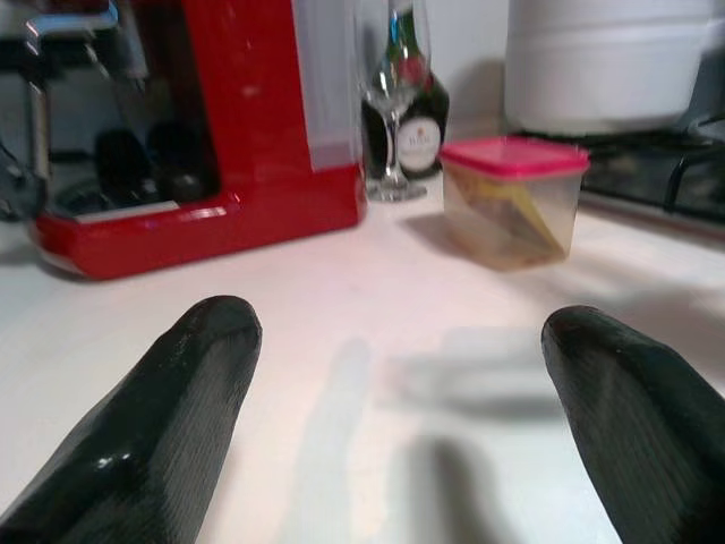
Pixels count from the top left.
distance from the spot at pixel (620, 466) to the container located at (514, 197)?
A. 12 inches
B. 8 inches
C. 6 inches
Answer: B.
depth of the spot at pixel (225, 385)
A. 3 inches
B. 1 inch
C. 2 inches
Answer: A.
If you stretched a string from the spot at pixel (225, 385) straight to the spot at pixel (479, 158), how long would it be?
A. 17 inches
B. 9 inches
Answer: B.
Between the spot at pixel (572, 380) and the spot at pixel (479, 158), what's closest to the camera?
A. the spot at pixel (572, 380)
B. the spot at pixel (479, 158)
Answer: A.
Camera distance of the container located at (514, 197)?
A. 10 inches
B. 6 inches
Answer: A.
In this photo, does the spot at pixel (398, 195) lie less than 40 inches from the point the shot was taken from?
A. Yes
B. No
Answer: A.
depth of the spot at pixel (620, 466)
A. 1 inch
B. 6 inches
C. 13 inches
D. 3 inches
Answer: D.
